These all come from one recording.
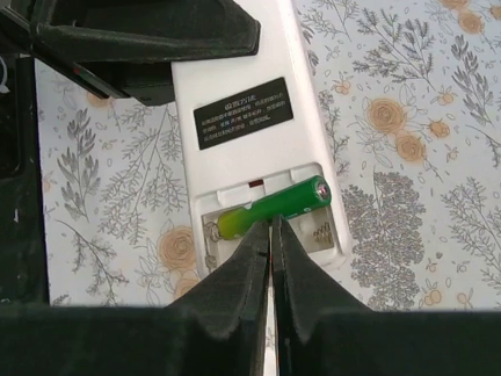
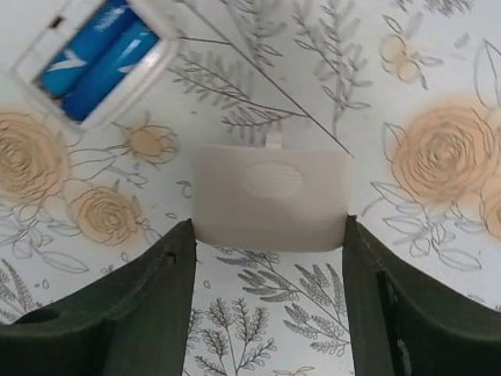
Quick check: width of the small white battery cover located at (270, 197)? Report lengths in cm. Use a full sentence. To fit around the small white battery cover located at (270, 197), the fingers should spread 3.5 centimetres.
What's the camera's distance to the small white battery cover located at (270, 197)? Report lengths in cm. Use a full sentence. The small white battery cover located at (270, 197) sits 14.7 centimetres from the camera.
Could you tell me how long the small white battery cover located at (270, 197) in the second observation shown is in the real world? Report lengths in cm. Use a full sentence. At its longest, the small white battery cover located at (270, 197) in the second observation shown measures roughly 5.1 centimetres.
